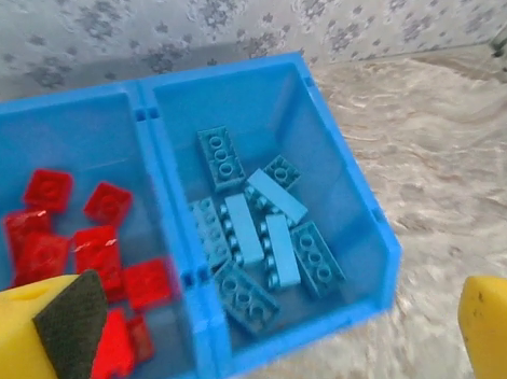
Query: Would a rule saying the gripper must be to the right of the light blue lego located at (323, 275), in the camera's view, be satisfied?
Result: no
Query: If the gripper must move toward the light blue lego located at (323, 275), should it shift left or right in this view?
Result: right
